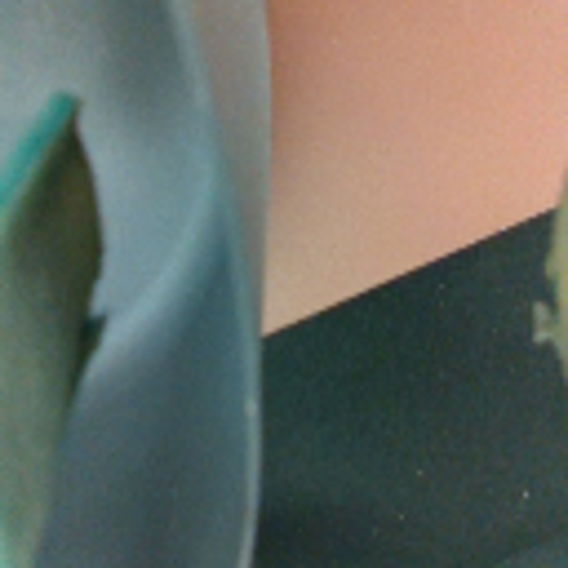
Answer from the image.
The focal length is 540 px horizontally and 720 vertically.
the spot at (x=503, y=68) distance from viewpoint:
0.105 m
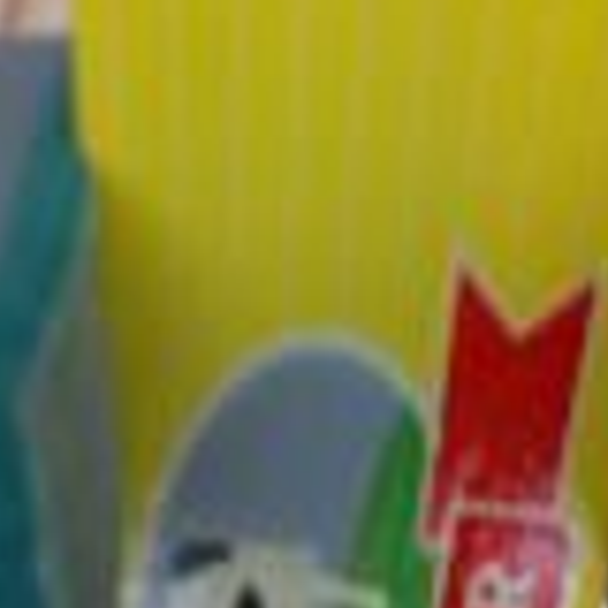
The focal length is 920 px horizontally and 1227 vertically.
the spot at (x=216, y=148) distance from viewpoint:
0.064 m
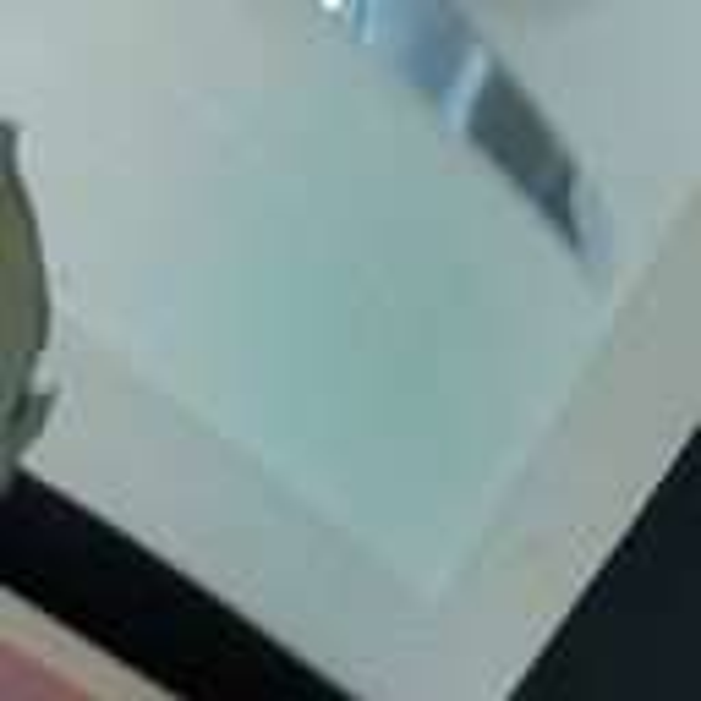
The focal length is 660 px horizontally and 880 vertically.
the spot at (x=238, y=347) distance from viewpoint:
0.210 m
